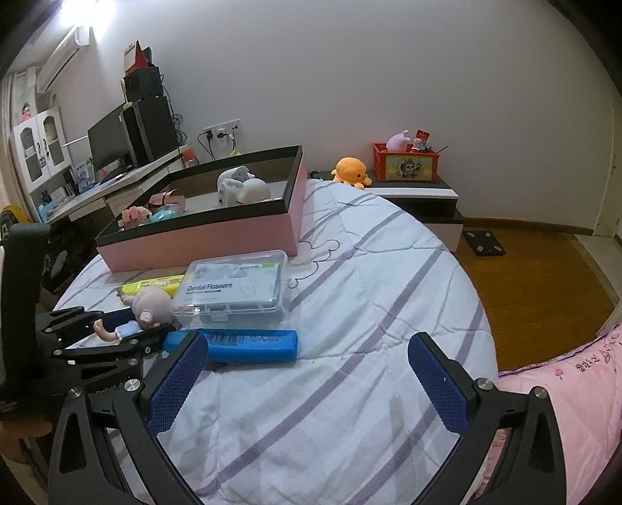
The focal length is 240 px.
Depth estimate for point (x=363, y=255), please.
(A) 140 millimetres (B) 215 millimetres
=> (B)
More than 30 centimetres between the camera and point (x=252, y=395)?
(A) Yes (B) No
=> (B)
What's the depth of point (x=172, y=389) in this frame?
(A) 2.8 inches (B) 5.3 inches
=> (A)
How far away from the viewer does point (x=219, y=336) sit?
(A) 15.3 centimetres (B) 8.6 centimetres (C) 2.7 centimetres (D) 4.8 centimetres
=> (A)
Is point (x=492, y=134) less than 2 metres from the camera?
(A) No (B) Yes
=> (B)
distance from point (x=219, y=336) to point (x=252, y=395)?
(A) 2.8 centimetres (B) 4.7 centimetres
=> (B)
